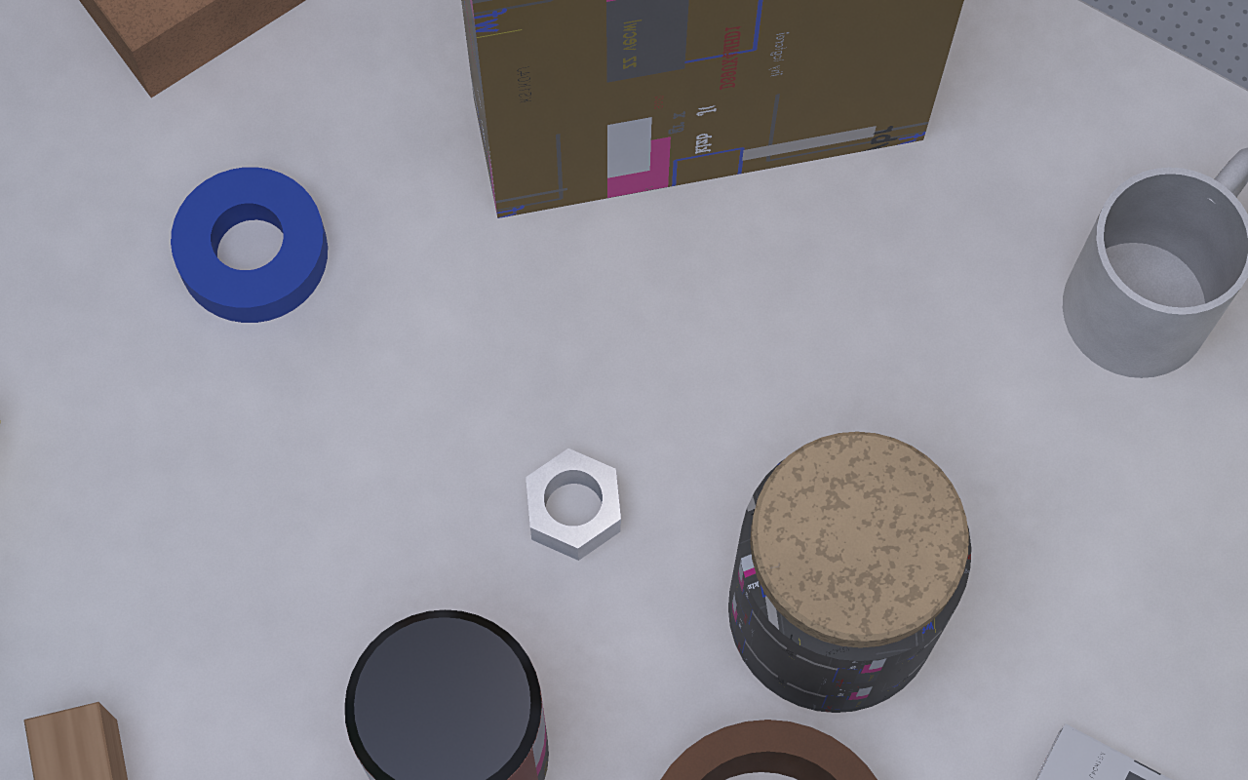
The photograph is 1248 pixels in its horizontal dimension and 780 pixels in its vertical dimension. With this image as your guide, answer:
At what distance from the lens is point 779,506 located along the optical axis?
900mm

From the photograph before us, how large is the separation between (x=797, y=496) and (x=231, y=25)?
368 millimetres

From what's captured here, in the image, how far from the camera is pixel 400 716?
88.9 cm

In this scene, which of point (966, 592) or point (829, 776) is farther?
point (966, 592)

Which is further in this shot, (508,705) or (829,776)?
(829,776)

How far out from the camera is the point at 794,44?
0.967 metres

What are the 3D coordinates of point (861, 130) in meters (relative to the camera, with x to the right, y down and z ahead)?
(0.106, -0.116, 1.062)

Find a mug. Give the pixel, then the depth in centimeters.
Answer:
[1163, 261], 106.4 centimeters

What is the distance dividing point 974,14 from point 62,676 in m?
0.507

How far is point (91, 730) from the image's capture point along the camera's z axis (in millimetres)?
958

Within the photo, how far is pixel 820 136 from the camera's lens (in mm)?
1060

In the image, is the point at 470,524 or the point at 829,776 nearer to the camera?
the point at 829,776

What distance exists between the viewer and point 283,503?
1030 mm

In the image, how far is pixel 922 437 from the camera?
1041mm

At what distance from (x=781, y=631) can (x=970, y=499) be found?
162 mm

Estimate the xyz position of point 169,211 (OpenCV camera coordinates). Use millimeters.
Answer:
(-205, -81, 1074)

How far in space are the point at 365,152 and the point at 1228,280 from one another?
1.267 ft

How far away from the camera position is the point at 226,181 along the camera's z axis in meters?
1.059
